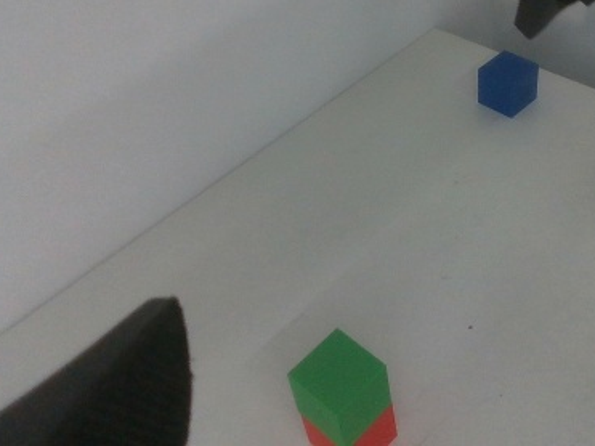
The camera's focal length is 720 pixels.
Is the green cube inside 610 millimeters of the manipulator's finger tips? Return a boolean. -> true
